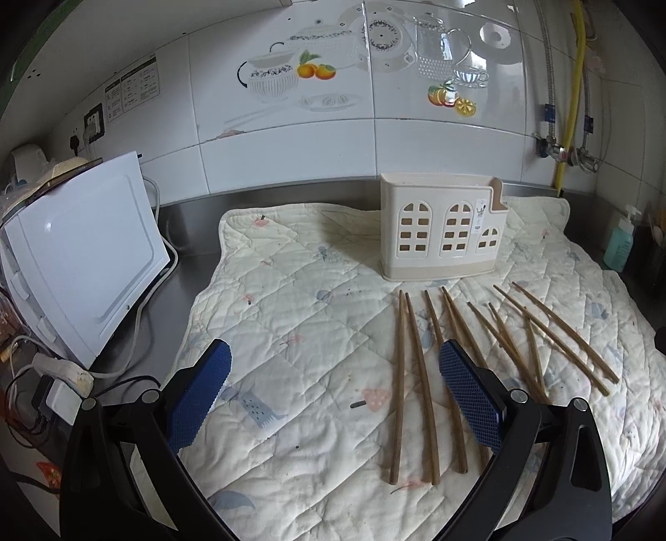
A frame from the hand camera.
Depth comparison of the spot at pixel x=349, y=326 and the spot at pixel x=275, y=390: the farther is the spot at pixel x=349, y=326.
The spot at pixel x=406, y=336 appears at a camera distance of 27.3 cm.
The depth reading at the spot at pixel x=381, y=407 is 20.5 cm.
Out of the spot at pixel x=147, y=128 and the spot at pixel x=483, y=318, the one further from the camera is the spot at pixel x=147, y=128.
